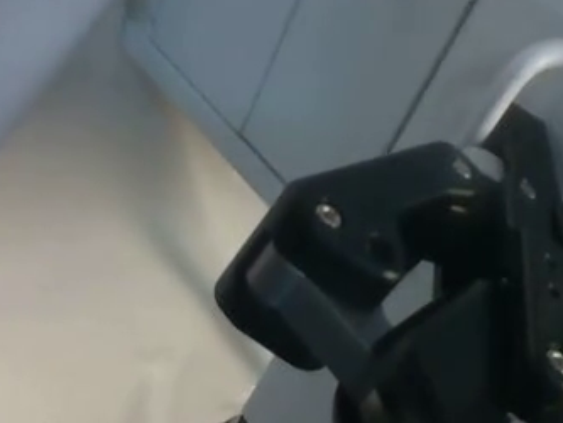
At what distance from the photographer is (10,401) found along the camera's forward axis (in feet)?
2.459

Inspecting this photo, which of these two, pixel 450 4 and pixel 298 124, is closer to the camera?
pixel 450 4

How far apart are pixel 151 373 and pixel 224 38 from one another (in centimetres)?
42.7

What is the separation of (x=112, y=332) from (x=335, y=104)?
0.374m

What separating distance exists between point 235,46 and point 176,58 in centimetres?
4.5

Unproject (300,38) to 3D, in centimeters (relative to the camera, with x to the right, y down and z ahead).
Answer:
(0.9, -7.6, 46.4)

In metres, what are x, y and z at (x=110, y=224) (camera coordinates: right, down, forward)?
(-0.108, 0.009, 0.668)

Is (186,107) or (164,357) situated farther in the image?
(164,357)

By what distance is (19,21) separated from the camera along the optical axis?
1.613 ft

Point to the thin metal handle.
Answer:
(557, 58)

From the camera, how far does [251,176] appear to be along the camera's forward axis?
0.508 meters

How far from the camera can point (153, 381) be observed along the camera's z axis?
0.871m

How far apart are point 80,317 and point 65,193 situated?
5.40 inches

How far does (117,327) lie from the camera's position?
772mm

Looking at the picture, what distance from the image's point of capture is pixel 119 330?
777mm

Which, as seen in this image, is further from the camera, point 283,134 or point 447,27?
point 283,134

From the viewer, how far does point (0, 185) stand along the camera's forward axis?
579mm

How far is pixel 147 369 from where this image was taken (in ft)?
2.790
